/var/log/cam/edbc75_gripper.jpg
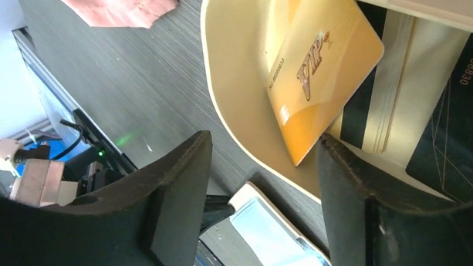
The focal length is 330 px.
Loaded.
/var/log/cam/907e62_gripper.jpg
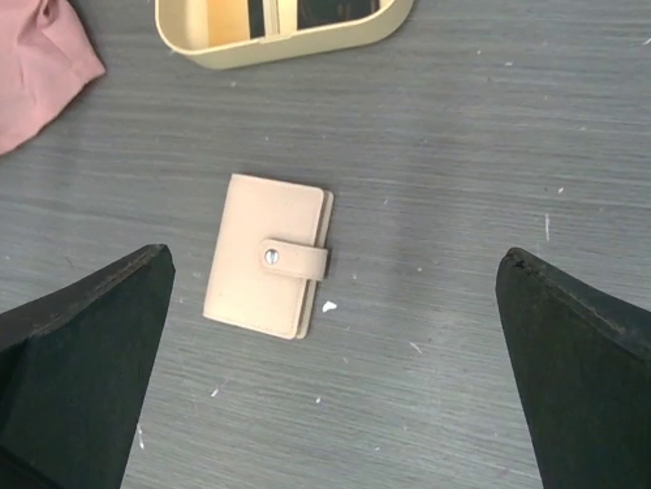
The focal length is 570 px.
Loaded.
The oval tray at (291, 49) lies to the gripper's left.
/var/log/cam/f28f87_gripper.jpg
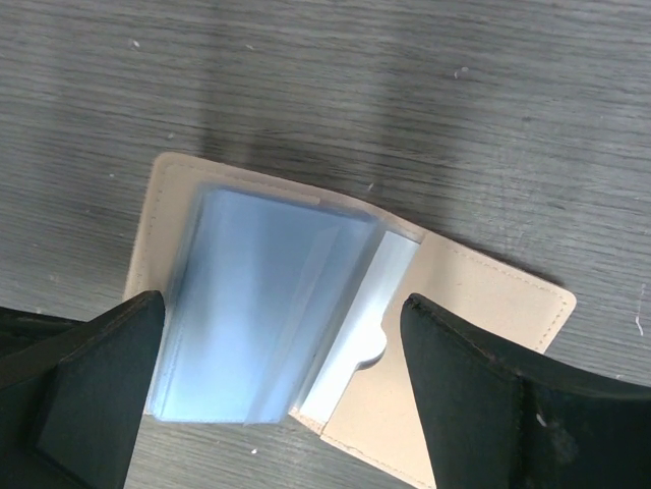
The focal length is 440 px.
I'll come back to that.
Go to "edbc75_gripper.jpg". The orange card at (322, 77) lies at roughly 0.14 meters from the camera.
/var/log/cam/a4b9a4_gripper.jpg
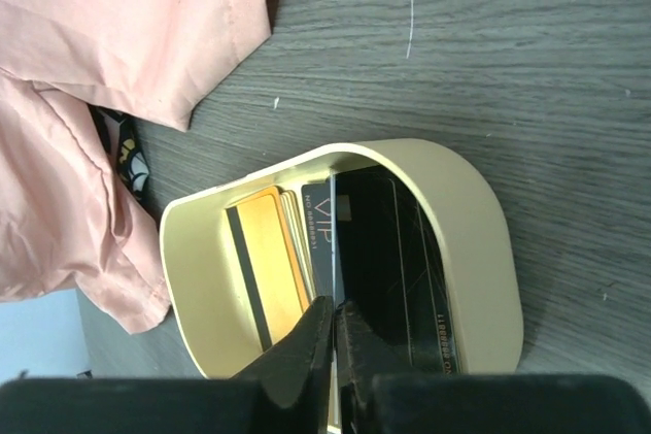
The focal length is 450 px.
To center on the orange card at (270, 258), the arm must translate left.
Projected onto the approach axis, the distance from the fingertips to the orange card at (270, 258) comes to 0.06 meters.
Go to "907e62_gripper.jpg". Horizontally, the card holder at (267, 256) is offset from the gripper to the left.
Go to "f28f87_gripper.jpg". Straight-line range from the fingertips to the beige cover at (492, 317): 0.08 meters.
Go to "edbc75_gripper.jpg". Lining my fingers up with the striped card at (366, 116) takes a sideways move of 0.05 meters right.
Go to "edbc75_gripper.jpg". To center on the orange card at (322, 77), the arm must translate right.
